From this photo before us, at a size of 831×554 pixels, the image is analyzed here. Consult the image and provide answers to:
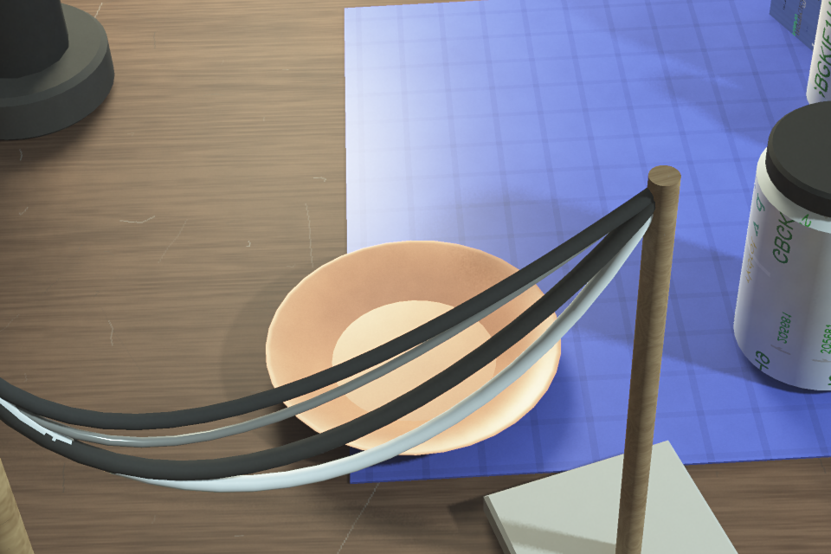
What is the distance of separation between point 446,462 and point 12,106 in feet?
1.300

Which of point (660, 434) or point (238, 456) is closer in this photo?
point (238, 456)

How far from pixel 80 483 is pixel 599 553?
275 millimetres

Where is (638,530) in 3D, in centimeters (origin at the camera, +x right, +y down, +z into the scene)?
(10.4, 11.9, 71.9)

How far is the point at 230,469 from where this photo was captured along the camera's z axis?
1.963ft

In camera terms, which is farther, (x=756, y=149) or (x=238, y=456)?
(x=756, y=149)

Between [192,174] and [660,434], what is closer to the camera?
[660,434]

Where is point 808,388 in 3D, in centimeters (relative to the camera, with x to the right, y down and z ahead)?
(21.2, 6.0, 82.8)

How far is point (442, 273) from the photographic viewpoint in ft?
2.938

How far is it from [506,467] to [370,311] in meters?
0.136

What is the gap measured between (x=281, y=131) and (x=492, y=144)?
0.141 metres

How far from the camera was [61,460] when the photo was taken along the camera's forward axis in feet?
2.697

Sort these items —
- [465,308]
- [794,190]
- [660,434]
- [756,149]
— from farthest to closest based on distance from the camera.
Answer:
[756,149] > [660,434] > [794,190] > [465,308]

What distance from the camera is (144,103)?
1046mm

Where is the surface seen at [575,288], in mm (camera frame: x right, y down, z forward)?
(62, 5, 595)

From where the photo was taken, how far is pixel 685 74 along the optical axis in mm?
1045

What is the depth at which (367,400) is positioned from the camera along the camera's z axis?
2.747ft

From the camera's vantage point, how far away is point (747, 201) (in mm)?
949

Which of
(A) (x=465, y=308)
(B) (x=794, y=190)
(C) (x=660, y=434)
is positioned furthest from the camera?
(C) (x=660, y=434)

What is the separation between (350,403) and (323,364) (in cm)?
3.2

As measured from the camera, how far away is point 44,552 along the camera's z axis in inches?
30.65

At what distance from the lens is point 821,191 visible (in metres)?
0.744

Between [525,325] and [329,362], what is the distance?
27.4cm
